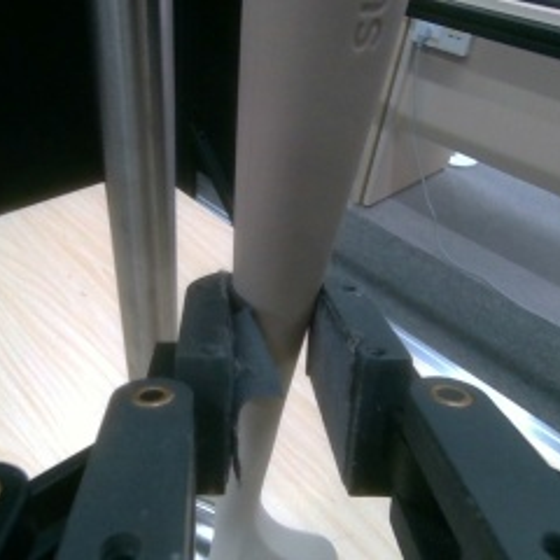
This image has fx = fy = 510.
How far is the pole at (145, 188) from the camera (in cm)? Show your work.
Real size ~ 1.8 cm
Opposite edges: (105, 190), (173, 188)
Size in the image = sqrt((173 - 105)**2 + (190 - 188)**2) = 68 px
Distance from the camera = focal length * real size / size in the image = 510 * 1.8 / 68 = 13.5 cm
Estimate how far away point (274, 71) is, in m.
0.07
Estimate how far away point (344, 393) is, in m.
0.08
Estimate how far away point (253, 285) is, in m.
0.09
